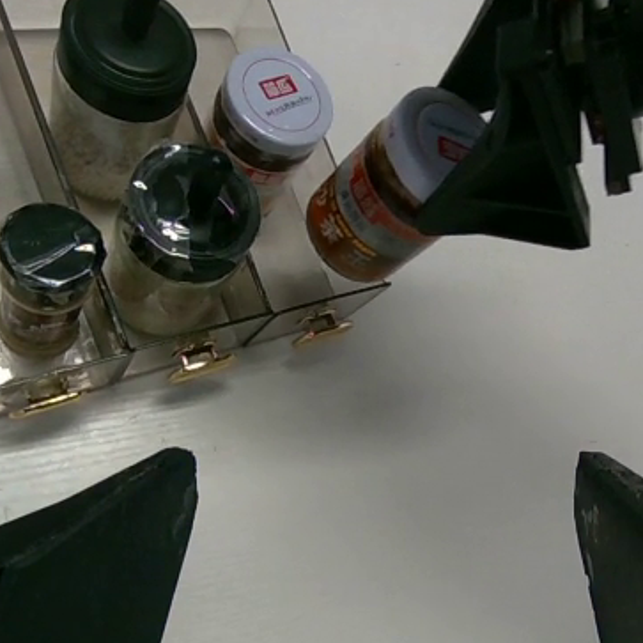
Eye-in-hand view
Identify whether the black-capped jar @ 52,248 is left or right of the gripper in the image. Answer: Left.
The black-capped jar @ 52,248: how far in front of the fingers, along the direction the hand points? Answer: 0.147 meters.
